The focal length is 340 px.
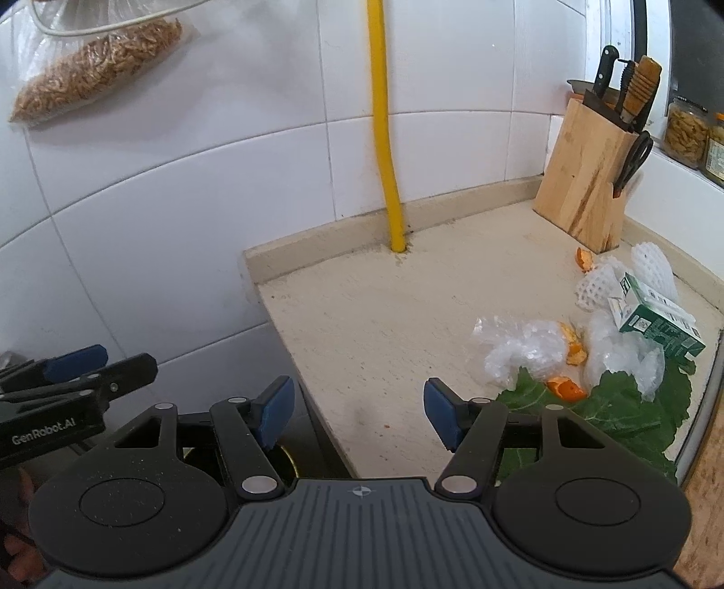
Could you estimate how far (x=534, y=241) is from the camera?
0.44 metres

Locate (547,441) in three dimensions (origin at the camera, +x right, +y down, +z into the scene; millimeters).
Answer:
(44, 32, 67)

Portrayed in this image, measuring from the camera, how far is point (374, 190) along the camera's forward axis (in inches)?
16.31

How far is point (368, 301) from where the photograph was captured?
1.167 ft

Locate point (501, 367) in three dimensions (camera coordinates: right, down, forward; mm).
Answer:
(114, 49, 255)

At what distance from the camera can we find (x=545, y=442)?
66 millimetres

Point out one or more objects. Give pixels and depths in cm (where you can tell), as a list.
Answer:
- dark round container [289, 457]
- crumpled clear plastic bag [520, 348]
- beige counter [385, 318]: 33.4 cm
- white foam fruit net [601, 283]
- big green leaf [624, 407]: 19.4 cm
- wooden knife block [588, 181]: 38.1 cm

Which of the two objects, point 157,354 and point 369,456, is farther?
point 157,354

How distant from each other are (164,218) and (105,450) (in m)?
0.32

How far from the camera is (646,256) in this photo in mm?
275

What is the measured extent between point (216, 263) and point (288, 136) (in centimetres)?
16.4

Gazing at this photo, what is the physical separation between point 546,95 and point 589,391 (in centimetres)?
51.5

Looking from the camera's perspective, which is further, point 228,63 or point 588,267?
point 588,267

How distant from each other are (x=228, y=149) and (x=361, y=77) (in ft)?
0.55

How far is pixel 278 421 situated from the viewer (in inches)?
4.21

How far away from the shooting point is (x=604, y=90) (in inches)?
12.17

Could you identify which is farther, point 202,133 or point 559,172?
point 559,172

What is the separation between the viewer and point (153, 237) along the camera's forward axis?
309 millimetres
